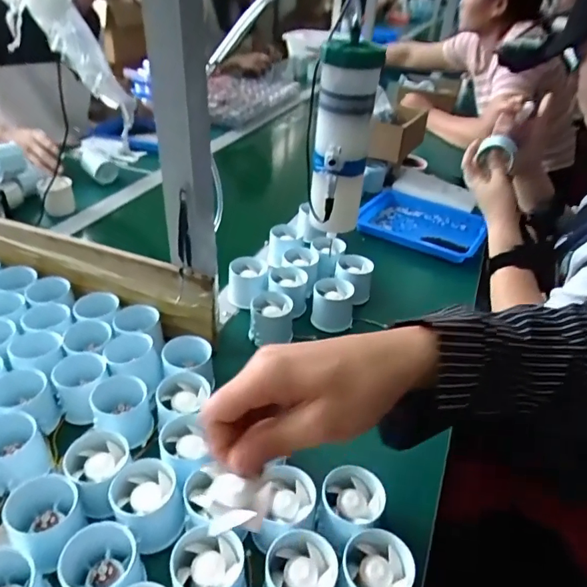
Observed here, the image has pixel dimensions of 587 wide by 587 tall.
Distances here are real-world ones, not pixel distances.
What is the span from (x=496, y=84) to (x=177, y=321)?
1.156 meters

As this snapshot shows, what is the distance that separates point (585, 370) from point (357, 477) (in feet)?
0.653

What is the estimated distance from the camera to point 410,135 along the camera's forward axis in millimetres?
1005

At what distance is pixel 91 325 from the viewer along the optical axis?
557 mm

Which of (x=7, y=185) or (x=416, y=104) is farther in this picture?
(x=416, y=104)

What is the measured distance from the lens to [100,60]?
1.839 ft

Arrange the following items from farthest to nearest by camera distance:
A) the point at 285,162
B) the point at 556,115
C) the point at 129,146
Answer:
1. the point at 285,162
2. the point at 556,115
3. the point at 129,146

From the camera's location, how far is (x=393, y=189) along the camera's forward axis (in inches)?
39.26

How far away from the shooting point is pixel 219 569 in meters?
0.351

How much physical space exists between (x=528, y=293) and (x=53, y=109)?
1.244 metres

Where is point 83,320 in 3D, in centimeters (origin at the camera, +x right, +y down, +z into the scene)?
(-24.4, 3.1, 56.3)

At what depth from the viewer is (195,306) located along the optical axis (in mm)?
554

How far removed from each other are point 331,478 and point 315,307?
0.823 ft

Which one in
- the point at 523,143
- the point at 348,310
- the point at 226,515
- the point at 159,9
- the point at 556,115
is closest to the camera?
the point at 226,515

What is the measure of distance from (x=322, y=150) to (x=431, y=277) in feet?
1.357

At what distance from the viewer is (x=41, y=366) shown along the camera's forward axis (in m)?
0.508

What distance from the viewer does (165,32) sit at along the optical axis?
0.421m

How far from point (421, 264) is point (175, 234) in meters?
0.468

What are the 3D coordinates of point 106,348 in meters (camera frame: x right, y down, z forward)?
(-0.209, 0.061, 0.542)

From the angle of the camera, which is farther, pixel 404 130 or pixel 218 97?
pixel 218 97

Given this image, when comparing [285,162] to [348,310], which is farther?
[285,162]

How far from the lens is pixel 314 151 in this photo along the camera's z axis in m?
0.499

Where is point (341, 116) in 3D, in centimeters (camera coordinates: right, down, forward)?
(4.6, -16.9, 46.3)
